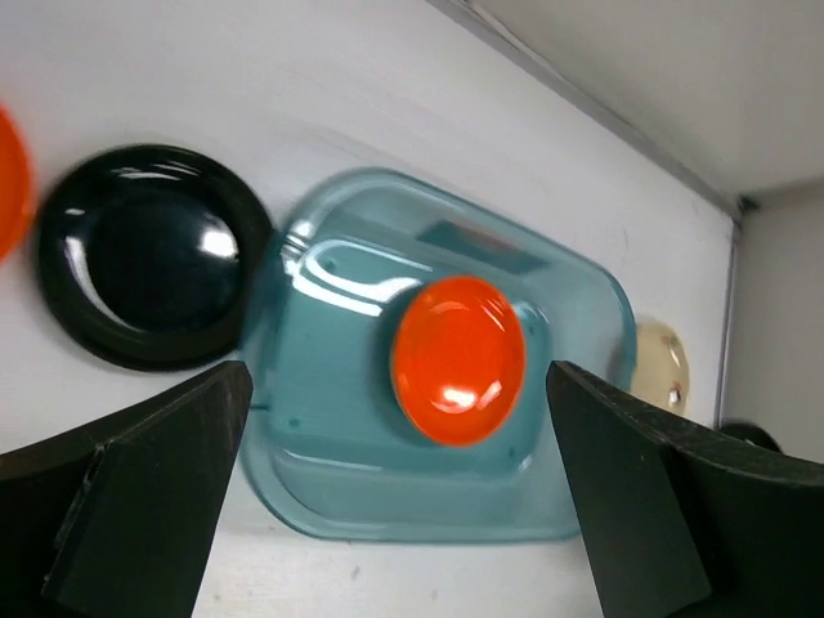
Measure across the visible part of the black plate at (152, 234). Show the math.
Real size ≈ 14.6 cm
Edges: (112, 361), (180, 148)
Apparent size = sqrt((180 - 112)^2 + (361 - 148)^2) = 224 px
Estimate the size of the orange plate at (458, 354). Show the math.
Real size ≈ 14.7 cm
Edges: (458, 277), (458, 444)
Apparent size = 444 - 277 = 167 px
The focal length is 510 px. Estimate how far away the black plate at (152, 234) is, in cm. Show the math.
Distance = focal length * real size / apparent size = 510 * 14.6 / 224 = 33.2 cm
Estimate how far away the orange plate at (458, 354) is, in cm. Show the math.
Distance = focal length * real size / apparent size = 510 * 14.7 / 167 = 44.9 cm
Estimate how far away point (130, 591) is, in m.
0.089
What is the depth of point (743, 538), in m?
0.062
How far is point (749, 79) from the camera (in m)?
0.534
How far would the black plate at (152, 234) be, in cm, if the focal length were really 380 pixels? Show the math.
Distance = focal length * real size / apparent size = 380 * 14.6 / 224 = 24.8 cm
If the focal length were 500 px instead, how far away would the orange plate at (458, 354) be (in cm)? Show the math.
Distance = focal length * real size / apparent size = 500 * 14.7 / 167 = 44.0 cm
